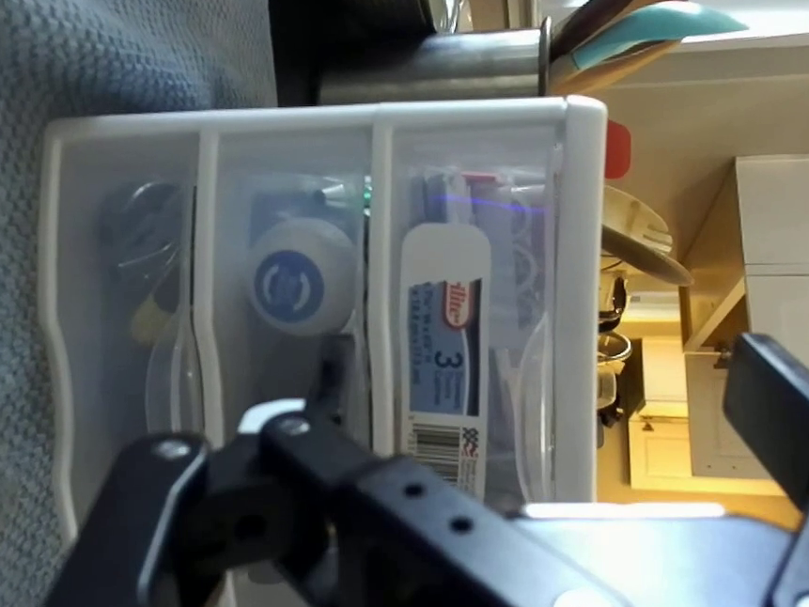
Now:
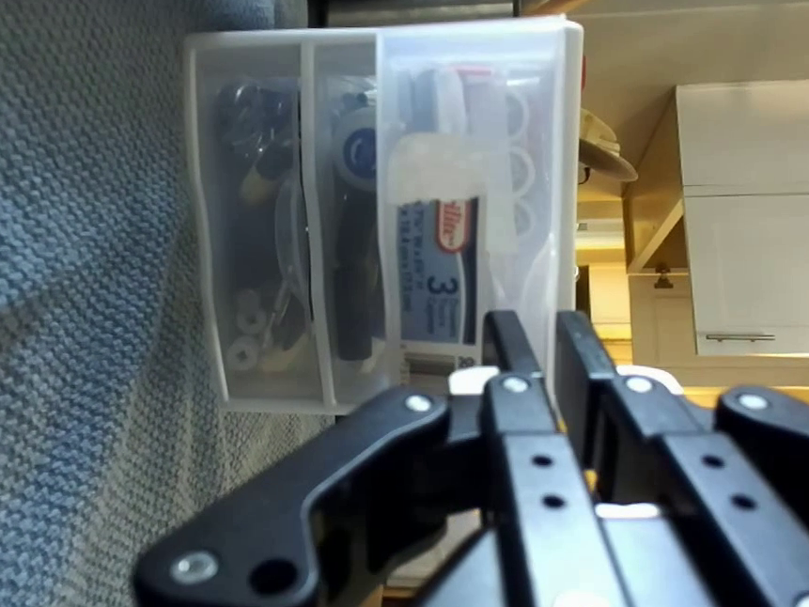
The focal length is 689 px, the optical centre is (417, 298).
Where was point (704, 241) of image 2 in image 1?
[769, 323]
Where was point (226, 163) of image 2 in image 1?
[100, 293]
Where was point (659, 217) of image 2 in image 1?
[719, 293]
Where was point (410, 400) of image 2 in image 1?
moved
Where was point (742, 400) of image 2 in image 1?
moved
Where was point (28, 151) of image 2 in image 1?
out of view
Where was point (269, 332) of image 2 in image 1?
hidden
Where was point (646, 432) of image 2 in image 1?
on the gripper
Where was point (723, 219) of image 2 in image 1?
[790, 301]
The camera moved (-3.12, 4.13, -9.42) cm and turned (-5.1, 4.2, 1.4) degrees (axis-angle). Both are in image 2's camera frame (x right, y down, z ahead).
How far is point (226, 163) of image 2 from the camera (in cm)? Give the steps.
Match in image 1: (100, 293)
Lens distortion: small
With the camera's turn undone = (100, 293) rotated by (5.1, -4.2, -1.4) degrees = (34, 239)
Shift in x = 34 - 226 = -192 px
Pixels from centre = 34 - 417 = -383 px
Depth = (focal length × move right - pixels from centre × move ahead) / shift = (689 × (-3.12) - (-383) × (-9.42)) / (-192) = (-2149.68 - 3607.86) / (-192) = -5757.54 / (-192) = 30.0 cm
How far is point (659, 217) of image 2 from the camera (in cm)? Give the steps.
Match in image 1: (719, 293)
Lens distortion: small
With the camera's turn undone = (719, 293) rotated by (5.1, -4.2, -1.4) degrees = (661, 226)
Shift in y = 226 - 217 = 9 px, too small to triangulate
Depth ≈ 193.5 cm
